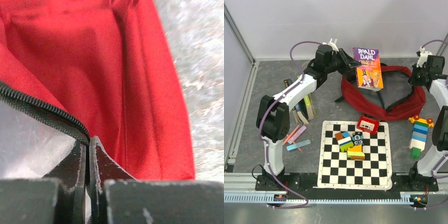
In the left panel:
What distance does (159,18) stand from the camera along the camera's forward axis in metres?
0.269

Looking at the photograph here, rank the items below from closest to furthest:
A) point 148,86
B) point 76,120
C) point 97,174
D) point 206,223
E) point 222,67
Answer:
point 206,223
point 97,174
point 76,120
point 148,86
point 222,67

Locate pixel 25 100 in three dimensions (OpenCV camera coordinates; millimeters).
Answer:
(-59, -8, 141)

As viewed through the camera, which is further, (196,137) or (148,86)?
(196,137)

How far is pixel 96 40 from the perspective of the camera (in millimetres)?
245

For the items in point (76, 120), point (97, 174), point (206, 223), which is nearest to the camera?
point (206, 223)

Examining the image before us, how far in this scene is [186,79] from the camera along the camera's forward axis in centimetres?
27.0

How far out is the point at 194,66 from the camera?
269 millimetres

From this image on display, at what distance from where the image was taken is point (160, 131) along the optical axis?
9.21 inches

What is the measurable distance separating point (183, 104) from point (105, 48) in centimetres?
10.6

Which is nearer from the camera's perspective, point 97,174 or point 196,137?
point 97,174

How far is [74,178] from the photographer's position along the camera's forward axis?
0.076m

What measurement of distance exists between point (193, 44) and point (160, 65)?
0.062 metres

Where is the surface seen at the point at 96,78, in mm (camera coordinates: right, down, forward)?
(-19, -39, 249)

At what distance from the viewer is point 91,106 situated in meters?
0.250

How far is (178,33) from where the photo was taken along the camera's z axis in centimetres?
26.9

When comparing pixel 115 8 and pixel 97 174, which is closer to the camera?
pixel 97 174

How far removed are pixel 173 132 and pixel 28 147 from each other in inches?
6.66

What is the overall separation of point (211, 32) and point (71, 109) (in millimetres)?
188

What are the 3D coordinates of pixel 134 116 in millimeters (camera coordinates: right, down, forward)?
(24, 5, 244)

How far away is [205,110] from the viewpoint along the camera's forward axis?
27.0cm

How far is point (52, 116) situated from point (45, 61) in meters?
0.132

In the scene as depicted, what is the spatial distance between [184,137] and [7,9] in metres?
0.249
